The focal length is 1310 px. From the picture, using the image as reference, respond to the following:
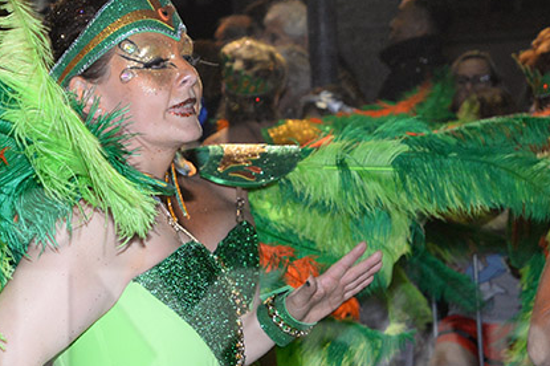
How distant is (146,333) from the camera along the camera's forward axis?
7.13 feet

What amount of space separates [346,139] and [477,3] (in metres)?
5.57

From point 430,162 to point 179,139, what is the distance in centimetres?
158

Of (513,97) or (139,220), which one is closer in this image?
(139,220)

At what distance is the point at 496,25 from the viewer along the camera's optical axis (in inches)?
334

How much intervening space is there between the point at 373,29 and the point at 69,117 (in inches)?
222

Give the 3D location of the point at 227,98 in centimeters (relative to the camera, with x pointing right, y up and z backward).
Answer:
(-18, 31, -482)

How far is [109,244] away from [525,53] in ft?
11.3

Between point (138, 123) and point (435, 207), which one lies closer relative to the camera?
point (138, 123)

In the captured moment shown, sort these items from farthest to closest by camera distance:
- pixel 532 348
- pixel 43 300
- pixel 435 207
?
pixel 435 207
pixel 532 348
pixel 43 300

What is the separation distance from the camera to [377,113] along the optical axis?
4.43m

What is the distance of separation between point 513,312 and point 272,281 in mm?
2029

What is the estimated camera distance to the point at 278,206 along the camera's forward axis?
379 cm

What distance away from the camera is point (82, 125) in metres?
2.08

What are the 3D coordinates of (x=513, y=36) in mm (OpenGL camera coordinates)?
(1481, 909, -8372)

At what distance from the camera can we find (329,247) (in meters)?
3.85

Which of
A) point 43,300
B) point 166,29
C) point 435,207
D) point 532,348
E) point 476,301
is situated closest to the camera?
point 43,300

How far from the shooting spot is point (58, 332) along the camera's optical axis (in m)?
2.05

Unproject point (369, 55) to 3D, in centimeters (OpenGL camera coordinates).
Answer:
(52, 71, -745)

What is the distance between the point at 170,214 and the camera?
8.11 feet

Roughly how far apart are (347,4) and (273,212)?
3.95 meters

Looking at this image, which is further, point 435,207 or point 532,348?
point 435,207

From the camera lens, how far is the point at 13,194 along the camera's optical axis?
2.12 m
